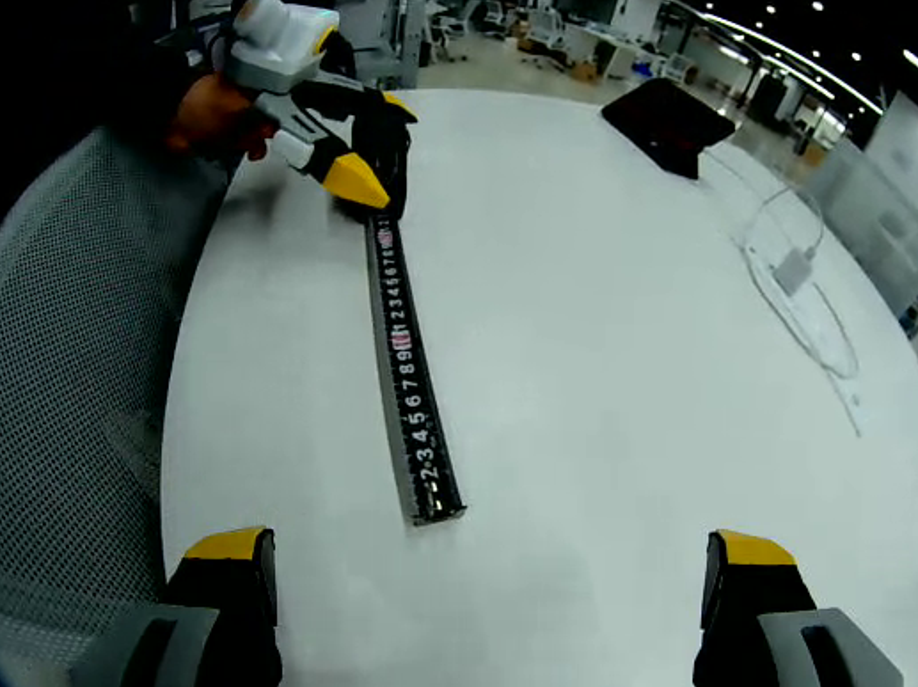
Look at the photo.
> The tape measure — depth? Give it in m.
Around 0.169 m.
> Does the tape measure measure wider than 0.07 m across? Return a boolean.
False
